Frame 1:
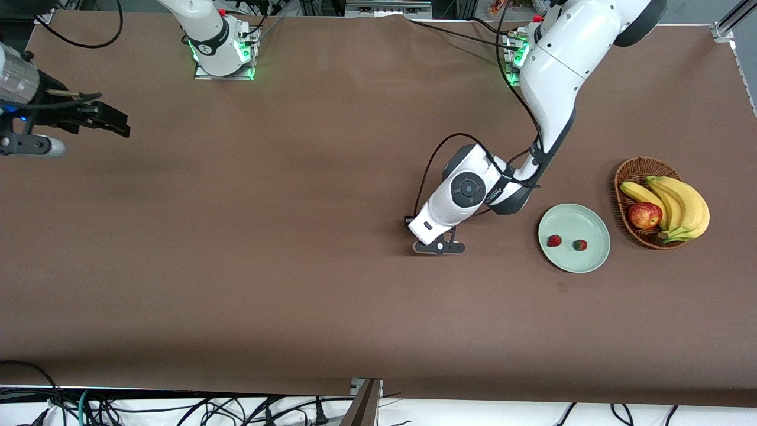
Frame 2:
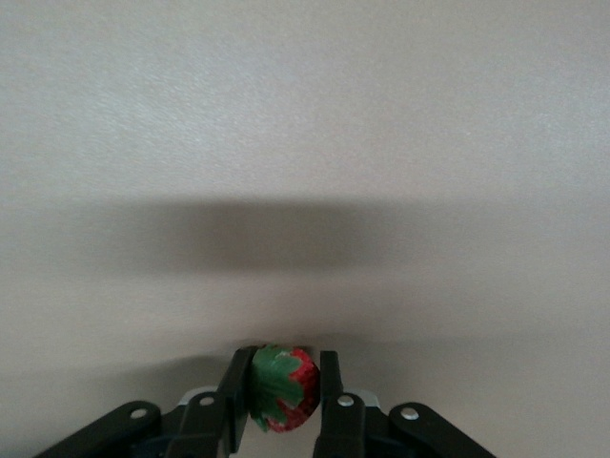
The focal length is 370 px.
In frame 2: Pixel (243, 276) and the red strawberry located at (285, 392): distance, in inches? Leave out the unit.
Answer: 1.9
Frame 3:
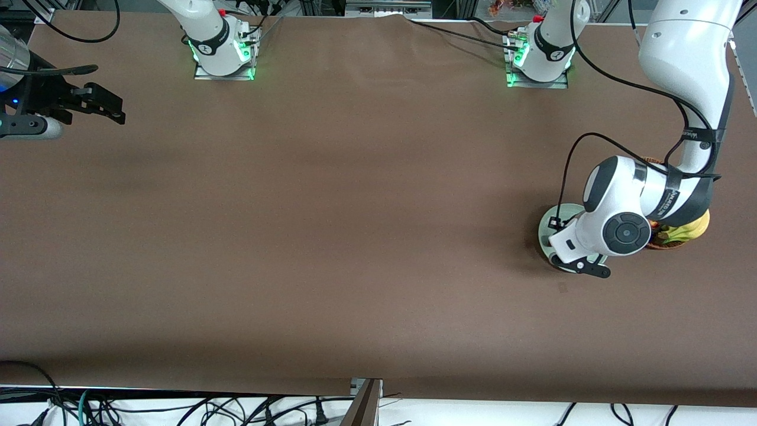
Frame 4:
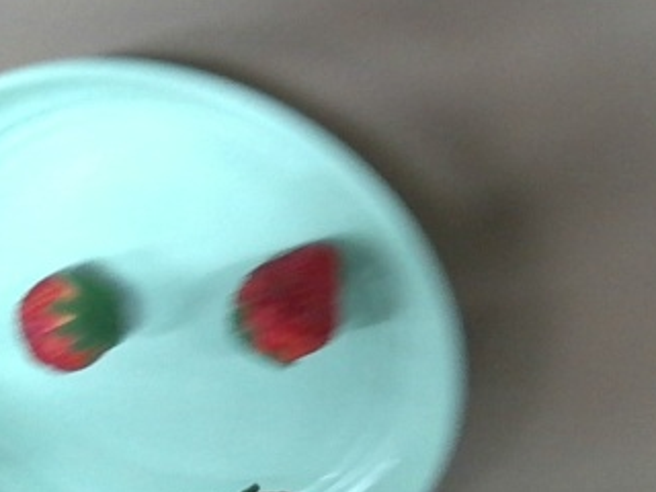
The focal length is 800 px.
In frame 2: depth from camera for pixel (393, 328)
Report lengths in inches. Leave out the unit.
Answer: 6.5
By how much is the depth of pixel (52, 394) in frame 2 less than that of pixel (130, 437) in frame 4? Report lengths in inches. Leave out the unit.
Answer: 5.5
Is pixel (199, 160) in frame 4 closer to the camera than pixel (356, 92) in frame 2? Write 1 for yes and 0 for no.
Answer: 0
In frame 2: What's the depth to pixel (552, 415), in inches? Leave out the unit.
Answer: 7.4
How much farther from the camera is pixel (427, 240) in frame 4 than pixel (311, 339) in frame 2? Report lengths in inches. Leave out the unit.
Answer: 3.5
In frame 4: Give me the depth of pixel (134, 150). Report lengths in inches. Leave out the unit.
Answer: 9.5
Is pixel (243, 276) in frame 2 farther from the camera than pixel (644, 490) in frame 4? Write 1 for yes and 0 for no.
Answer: 0
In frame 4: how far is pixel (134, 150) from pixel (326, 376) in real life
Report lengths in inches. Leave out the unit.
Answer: 3.8
